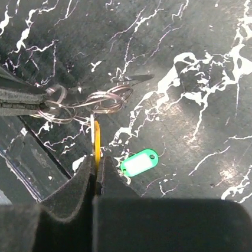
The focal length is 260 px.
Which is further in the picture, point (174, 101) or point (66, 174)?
point (66, 174)

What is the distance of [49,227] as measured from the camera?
4.0 cm

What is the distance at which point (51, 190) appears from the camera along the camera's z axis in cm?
36.3

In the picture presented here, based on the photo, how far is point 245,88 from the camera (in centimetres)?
24.4

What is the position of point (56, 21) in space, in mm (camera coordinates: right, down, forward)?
(-80, -119, 290)

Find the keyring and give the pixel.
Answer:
(98, 99)

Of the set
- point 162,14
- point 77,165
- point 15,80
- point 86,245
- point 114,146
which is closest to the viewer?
point 86,245

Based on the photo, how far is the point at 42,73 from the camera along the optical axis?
0.314 metres

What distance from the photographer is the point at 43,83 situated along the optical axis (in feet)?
1.040

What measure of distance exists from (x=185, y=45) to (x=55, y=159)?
0.221 meters

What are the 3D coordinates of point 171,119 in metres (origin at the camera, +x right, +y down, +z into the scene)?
(0.048, -0.007, 0.275)

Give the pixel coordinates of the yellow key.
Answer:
[96,141]

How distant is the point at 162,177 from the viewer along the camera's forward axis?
0.972 feet

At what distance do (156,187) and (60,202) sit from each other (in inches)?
9.30

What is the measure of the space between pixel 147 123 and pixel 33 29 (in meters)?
0.176

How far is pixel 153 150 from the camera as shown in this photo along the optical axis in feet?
0.955

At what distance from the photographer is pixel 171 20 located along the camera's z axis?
0.250 meters

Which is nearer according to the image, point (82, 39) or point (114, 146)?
point (82, 39)

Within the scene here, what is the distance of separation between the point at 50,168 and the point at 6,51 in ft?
0.549
